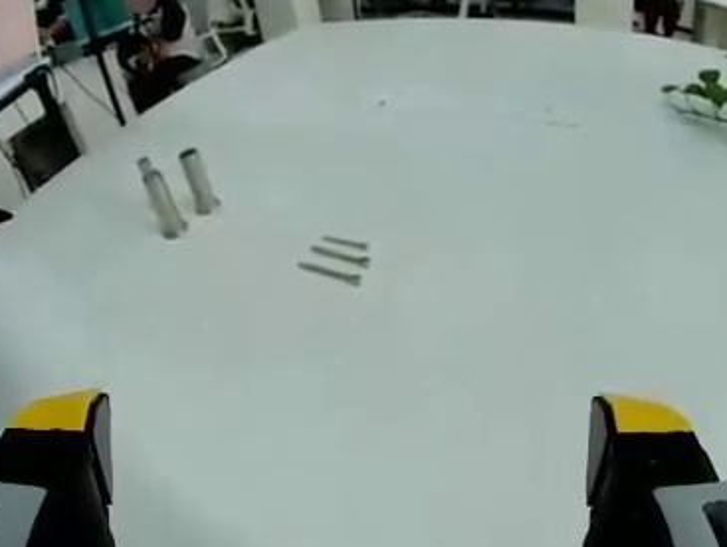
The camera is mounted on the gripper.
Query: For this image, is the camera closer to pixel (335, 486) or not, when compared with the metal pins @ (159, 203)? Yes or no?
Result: Yes.
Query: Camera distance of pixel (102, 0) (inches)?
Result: 51.8 in.
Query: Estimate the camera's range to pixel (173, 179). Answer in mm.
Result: 460 mm.
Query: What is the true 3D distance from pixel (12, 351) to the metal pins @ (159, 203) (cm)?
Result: 20.7 cm.
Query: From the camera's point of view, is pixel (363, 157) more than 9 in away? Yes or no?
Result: Yes.
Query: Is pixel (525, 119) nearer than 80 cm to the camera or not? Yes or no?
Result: Yes.
